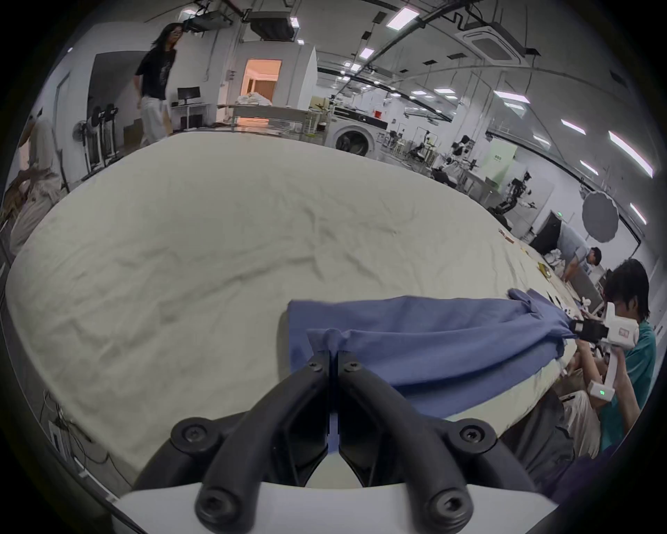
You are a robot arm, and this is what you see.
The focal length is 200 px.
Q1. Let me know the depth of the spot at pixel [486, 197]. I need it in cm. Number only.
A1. 414.4

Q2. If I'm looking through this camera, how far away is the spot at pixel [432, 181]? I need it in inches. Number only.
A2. 39.3

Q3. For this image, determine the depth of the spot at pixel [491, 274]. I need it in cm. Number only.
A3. 39.2

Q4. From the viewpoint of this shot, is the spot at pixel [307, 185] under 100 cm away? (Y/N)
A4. Y.

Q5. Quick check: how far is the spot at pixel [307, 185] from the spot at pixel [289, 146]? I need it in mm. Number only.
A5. 432

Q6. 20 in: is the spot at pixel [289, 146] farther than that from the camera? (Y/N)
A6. Y.

